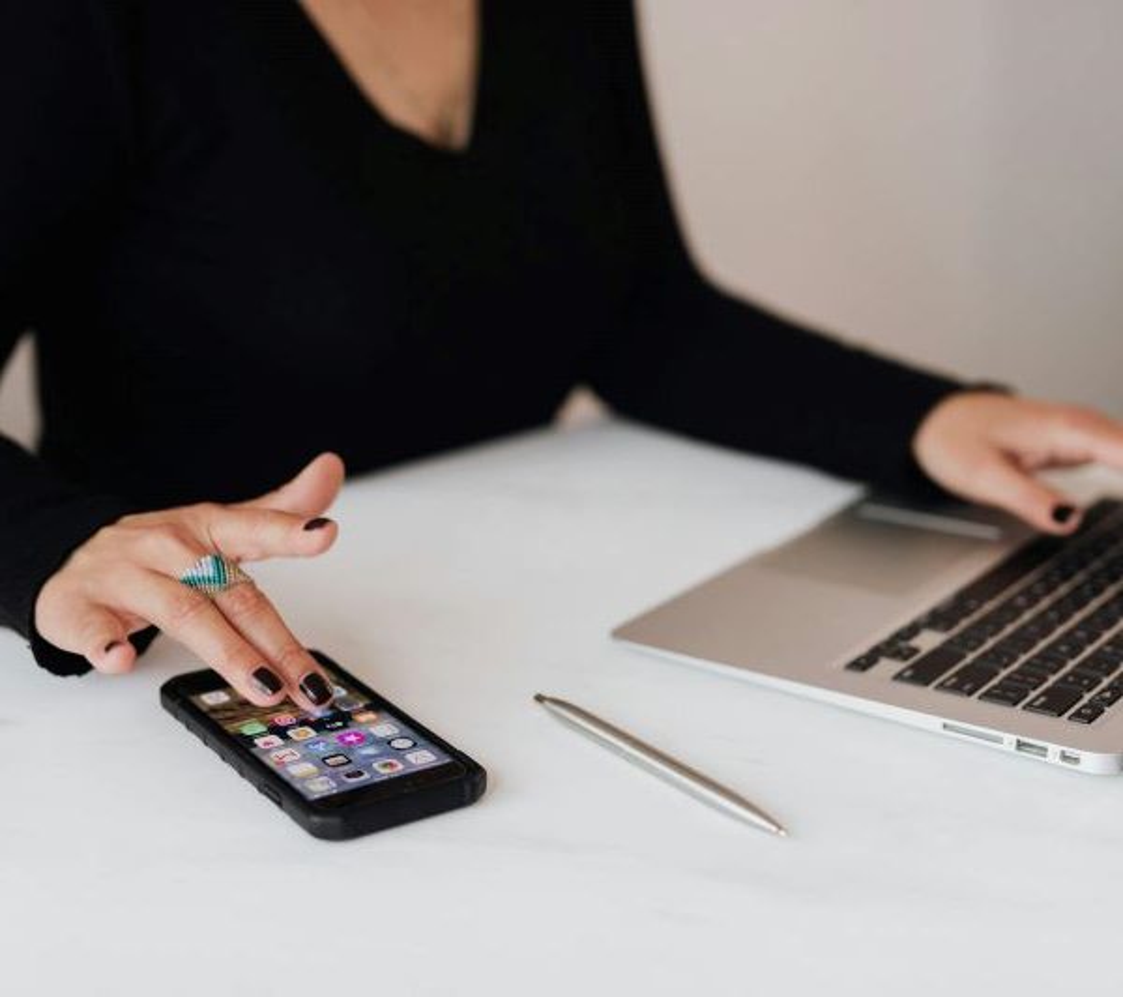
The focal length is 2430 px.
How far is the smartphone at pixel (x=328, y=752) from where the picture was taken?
Roughly 100.1 centimetres
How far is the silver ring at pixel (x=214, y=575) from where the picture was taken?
Roughly 106.6 centimetres
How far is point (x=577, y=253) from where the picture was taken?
Roughly 153.5 centimetres
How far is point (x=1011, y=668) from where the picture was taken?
Roughly 107.3 centimetres
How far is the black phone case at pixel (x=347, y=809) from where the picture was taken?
Roughly 95.6 centimetres
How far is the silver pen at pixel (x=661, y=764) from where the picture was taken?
Roughly 100.8 centimetres
